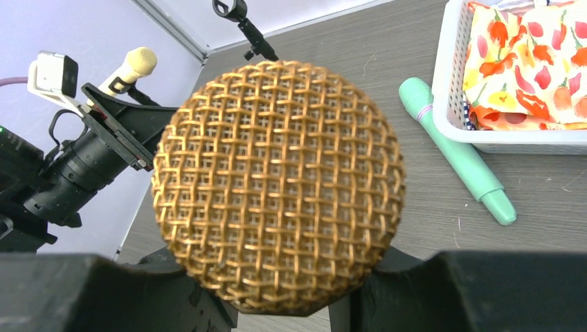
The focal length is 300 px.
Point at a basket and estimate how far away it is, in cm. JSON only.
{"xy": [540, 142], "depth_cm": 26.1}
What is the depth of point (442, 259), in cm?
3.8
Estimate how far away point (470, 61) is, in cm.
35.2
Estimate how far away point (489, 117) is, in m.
0.310
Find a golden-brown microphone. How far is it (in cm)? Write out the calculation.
Position in the image: (277, 176)
Endpoints: (207, 287), (349, 82)
Apparent size = sqrt((349 - 207)**2 + (287 - 82)**2) = 249 px
True size ~ 5.3 cm
Depth = focal length * true size / apparent size = 300 * 5.3 / 249 = 6.4 cm
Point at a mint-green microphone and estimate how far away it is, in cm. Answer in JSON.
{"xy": [482, 182], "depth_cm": 33.8}
